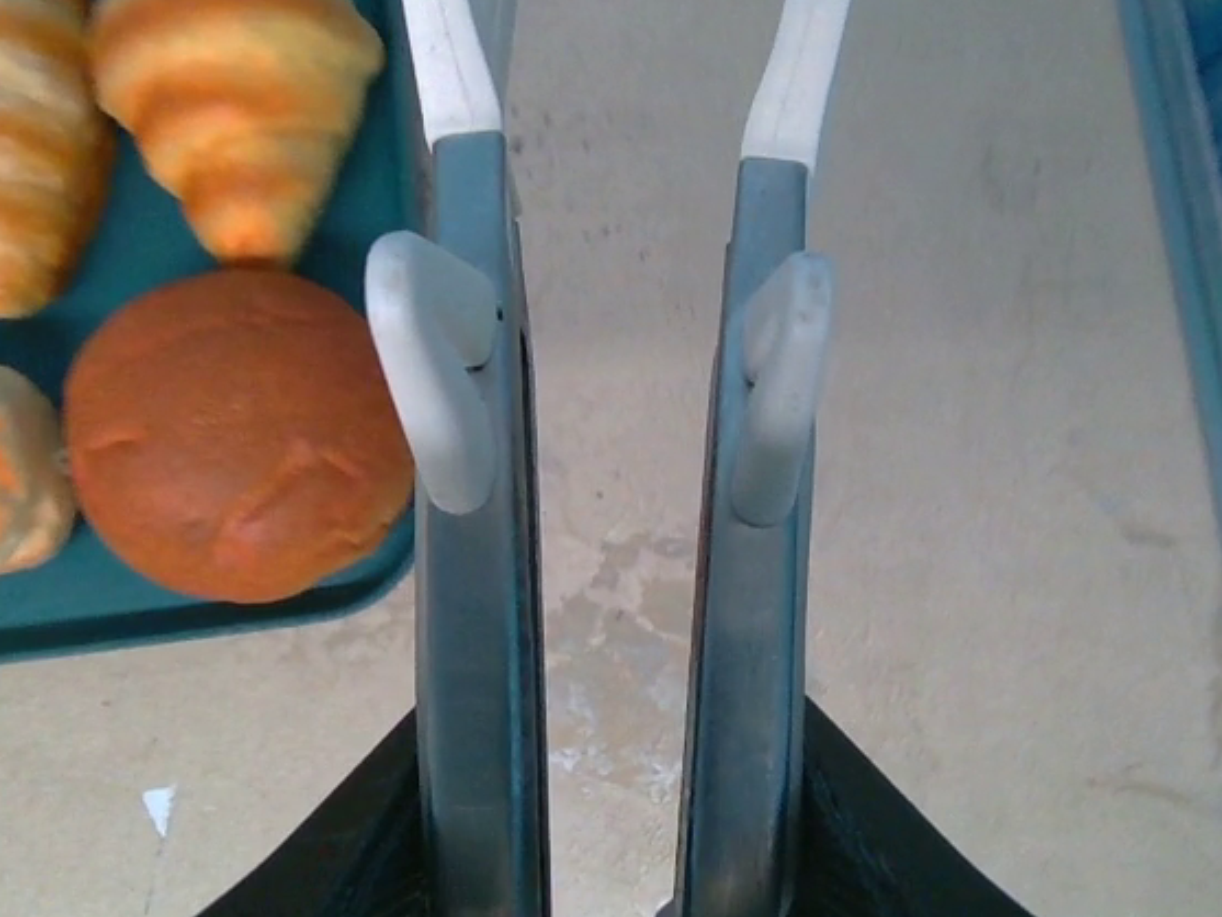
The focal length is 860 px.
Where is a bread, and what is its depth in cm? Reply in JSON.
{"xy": [240, 459], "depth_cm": 21.3}
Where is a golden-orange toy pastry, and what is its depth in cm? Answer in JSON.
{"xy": [235, 55], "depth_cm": 23.4}
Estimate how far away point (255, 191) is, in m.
0.244
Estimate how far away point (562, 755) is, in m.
0.258
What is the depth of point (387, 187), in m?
0.278
